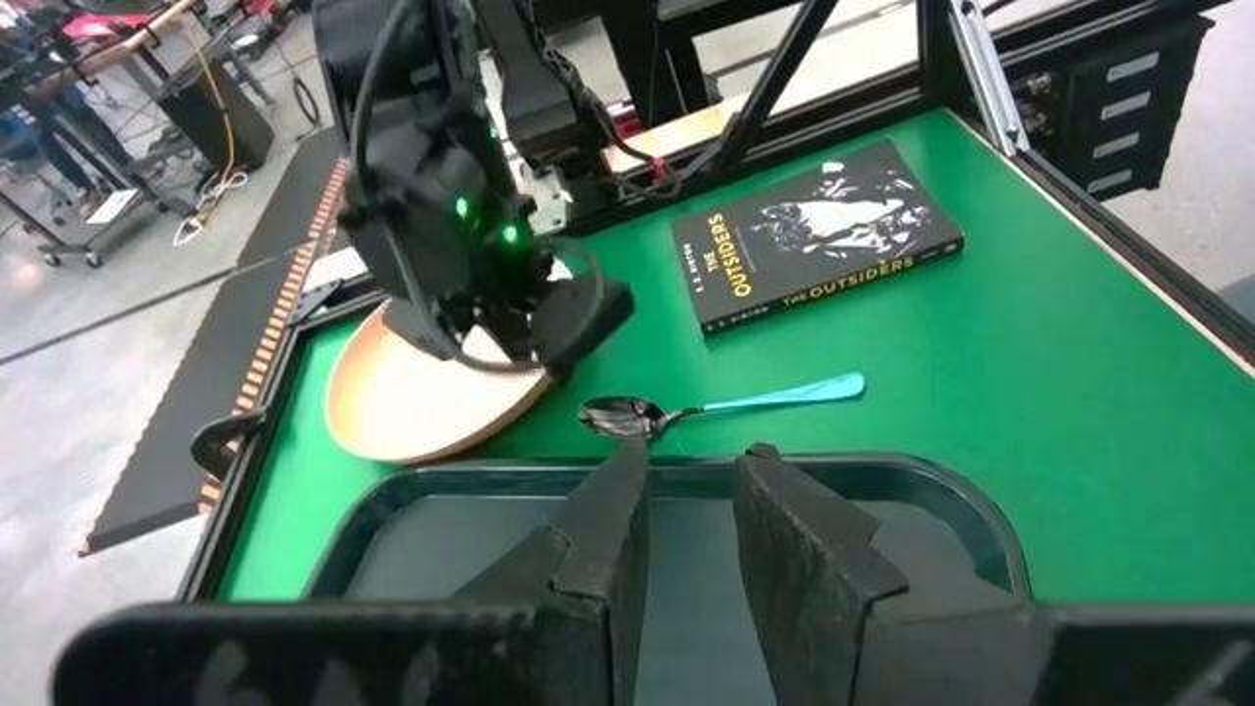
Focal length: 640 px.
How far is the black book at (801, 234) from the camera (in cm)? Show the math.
True span ≈ 23.2 cm
Endpoints: (682, 274), (928, 192)
Span in the image = sqrt((928 - 682)^2 + (274 - 192)^2) = 259 px
Depth = focal length * true span / span in the image = 640 * 23.2 / 259 = 57.3 cm
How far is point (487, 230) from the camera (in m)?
0.37
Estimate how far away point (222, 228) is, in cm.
389.1
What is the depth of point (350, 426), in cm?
59.6
